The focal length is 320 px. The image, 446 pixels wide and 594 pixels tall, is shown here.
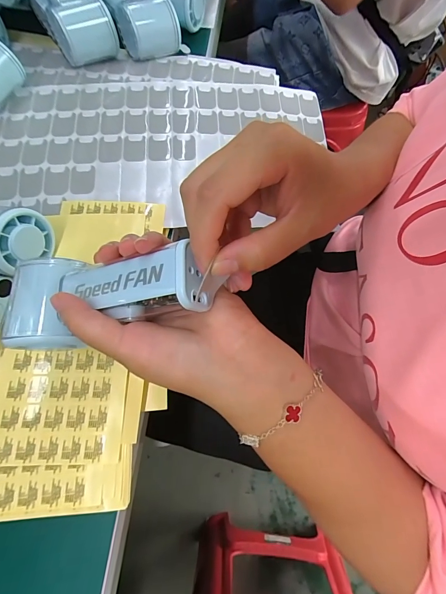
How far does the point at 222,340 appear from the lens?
17.3 cm

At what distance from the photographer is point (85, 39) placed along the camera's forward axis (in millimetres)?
354

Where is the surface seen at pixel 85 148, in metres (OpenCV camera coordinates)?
(-0.148, -0.164, 0.344)

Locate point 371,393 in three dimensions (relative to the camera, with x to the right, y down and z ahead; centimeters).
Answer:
(10.9, 6.9, 22.9)

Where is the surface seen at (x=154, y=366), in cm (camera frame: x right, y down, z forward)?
(-3.5, 3.5, 17.3)

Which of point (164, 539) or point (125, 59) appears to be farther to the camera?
point (164, 539)

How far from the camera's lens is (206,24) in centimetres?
40.3

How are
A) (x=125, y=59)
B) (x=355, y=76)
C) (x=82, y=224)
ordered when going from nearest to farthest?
(x=82, y=224) → (x=125, y=59) → (x=355, y=76)

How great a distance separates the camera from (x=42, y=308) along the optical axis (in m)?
0.214

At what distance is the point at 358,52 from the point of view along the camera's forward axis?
0.555 meters

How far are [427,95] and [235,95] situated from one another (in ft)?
0.695

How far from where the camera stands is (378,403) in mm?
218

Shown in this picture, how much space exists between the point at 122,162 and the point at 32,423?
0.842ft

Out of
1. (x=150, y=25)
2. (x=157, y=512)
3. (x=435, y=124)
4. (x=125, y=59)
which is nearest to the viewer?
(x=435, y=124)

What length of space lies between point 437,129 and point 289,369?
7.80 inches

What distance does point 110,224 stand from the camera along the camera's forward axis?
314mm

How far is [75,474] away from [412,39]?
847 millimetres

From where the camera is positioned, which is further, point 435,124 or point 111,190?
point 111,190

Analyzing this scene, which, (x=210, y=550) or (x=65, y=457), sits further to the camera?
(x=210, y=550)

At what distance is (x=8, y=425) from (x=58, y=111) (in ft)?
1.067

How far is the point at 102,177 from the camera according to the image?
1.096ft

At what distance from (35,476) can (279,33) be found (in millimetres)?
798

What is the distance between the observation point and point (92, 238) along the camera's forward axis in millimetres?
313
